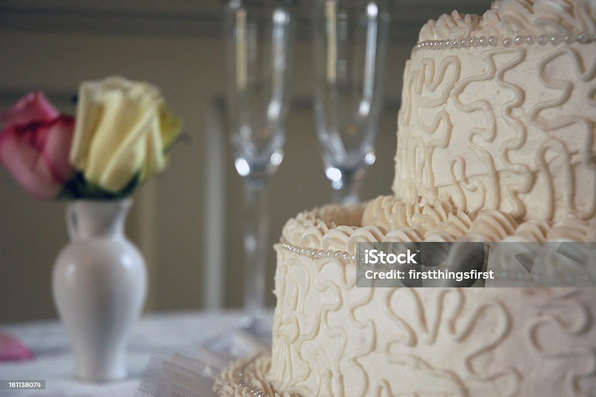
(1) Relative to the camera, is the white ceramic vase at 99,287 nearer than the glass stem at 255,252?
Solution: Yes
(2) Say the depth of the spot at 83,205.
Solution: I'd estimate 58.0 centimetres.
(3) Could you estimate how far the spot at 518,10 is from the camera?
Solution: 40.8 centimetres from the camera.
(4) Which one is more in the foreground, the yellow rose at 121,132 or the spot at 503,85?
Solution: Looks like the spot at 503,85.
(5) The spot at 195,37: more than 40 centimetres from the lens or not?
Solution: Yes
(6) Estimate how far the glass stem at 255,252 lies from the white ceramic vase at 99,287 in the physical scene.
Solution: I get 20.1 centimetres.
